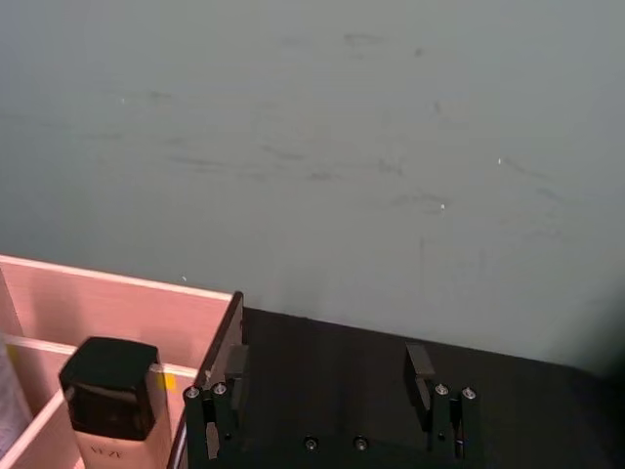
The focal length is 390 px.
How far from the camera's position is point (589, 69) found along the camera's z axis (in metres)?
0.30

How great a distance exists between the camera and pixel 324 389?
35.5 cm

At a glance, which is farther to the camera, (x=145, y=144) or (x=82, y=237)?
(x=82, y=237)

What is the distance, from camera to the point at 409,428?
0.33 metres

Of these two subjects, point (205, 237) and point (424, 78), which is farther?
point (205, 237)

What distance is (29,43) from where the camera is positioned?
0.35 m

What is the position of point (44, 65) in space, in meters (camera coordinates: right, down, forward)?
(-0.247, -0.157, 0.354)

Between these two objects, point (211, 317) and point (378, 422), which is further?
point (378, 422)

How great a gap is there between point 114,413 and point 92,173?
300mm

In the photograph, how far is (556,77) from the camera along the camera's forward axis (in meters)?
0.30

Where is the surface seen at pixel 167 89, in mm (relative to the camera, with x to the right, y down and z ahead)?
(-130, -132, 348)

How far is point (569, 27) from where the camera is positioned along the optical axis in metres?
0.28

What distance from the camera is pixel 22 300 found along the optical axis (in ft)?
0.87

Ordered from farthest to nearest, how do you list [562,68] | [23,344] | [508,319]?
[508,319] > [562,68] > [23,344]

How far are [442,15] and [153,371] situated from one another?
313mm

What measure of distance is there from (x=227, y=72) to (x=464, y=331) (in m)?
0.37

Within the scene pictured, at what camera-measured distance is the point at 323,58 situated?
0.32 metres

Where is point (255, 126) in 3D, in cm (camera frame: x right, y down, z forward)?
(-5.0, -10.0, 35.4)

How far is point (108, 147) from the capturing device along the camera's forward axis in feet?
1.26

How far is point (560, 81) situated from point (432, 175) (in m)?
0.12

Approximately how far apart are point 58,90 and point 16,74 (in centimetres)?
4.1

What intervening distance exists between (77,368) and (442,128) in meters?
0.31

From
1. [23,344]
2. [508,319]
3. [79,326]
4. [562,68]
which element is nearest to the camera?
[23,344]
